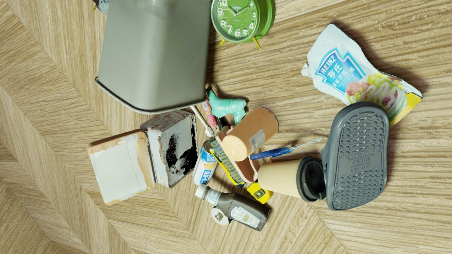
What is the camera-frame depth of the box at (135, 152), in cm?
81.3
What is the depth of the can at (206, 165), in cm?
85.5
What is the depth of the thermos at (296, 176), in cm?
69.4
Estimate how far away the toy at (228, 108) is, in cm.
73.6
